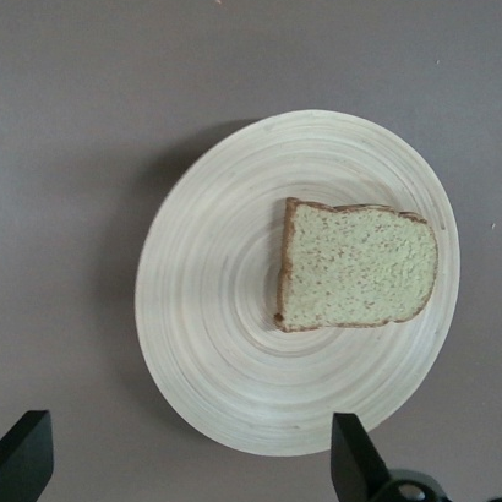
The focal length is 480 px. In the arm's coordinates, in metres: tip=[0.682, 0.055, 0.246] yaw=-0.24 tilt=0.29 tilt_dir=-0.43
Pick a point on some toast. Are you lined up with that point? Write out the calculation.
Toast: at (355, 265)
Going straight down, the gripper lands at: (126, 295)
Error right in the picture ≈ 0.199 m
Error up in the picture ≈ 0.020 m
Picture right, in the arm's axes = (cos(yaw), sin(yaw)) = (cos(-0.24), sin(-0.24)) = (0.971, -0.238)
Picture up, in the arm's axes = (-sin(yaw), cos(yaw)) = (0.238, 0.971)
Move = error right × picture right + error up × picture up = 0.199 × (0.971, -0.238) + 0.020 × (0.238, 0.971) = (0.198, -0.028) m
New position = tip + move = (0.682, 0.055) + (0.198, -0.028) = (0.880, 0.027) m
Distance to move = √(0.198² + (-0.028)²) = 0.200 m
Lined up (within 0.02 m)? 0.200 ≥ 0.02, so no
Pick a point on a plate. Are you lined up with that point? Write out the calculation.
Plate: at (207, 317)
Going straight down, the gripper lands at: (126, 295)
Error right in the picture ≈ 0.067 m
Error up in the picture ≈ -0.021 m
Picture right, in the arm's axes = (cos(yaw), sin(yaw)) = (cos(-0.24), sin(-0.24)) = (0.971, -0.238)
Picture up, in the arm's axes = (-sin(yaw), cos(yaw)) = (0.238, 0.971)
Move = error right × picture right + error up × picture up = 0.067 × (0.971, -0.238) + (-0.021) × (0.238, 0.971) = (0.060, -0.036) m
New position = tip + move = (0.682, 0.055) + (0.060, -0.036) = (0.742, 0.019) m
Distance to move = √(0.060² + (-0.036)²) = 0.070 m
Lined up (within 0.02 m)? 0.070 ≥ 0.02, so no
